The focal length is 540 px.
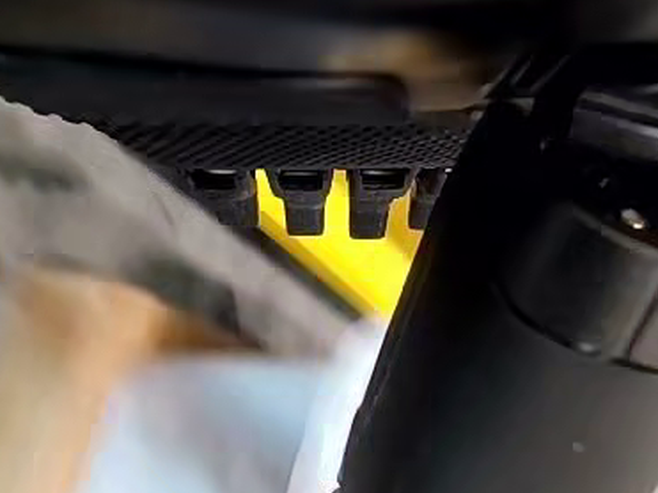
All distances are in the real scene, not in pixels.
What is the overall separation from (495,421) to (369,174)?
9.2 cm

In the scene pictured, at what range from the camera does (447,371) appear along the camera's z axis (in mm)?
68

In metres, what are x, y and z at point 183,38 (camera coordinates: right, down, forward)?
(-0.014, -0.020, 0.053)

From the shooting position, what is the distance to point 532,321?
60 mm

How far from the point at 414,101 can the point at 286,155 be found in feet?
0.14

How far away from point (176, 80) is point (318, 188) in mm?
114

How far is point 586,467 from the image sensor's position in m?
0.07

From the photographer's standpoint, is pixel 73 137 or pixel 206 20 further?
pixel 73 137

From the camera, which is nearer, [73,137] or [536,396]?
[536,396]

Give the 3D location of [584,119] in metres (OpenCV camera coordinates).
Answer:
(0.028, -0.013, 0.058)

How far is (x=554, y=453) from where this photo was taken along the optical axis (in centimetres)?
6.5

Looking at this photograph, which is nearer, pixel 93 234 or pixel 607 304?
pixel 607 304

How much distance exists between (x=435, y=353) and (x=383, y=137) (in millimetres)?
38

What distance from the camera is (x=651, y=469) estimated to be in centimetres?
6.7

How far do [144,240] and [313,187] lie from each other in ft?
2.00

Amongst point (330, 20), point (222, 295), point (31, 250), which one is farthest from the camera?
point (222, 295)

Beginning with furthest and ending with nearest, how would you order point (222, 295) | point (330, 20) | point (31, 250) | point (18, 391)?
point (222, 295)
point (31, 250)
point (18, 391)
point (330, 20)

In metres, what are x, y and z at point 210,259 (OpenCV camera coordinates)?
(-0.175, 0.022, 0.808)

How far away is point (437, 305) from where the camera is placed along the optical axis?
0.07 metres

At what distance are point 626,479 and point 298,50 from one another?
0.07 m

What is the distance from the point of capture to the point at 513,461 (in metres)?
0.07

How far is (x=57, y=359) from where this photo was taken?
1.777ft

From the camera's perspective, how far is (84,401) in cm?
50.6
